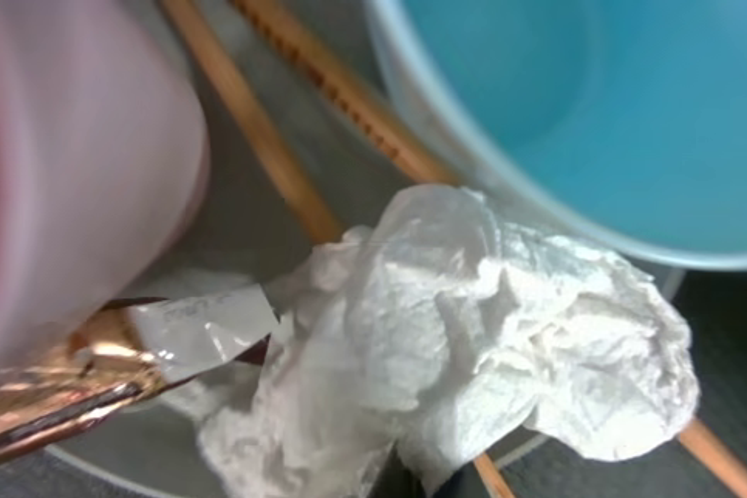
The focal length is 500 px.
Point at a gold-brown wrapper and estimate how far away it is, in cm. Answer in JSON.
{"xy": [47, 385], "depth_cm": 8.9}
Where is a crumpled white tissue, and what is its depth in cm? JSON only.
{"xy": [464, 341], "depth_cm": 9.0}
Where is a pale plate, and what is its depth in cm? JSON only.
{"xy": [122, 463], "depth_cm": 13.7}
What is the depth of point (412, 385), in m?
0.09
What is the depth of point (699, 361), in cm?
16.2
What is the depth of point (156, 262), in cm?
13.0
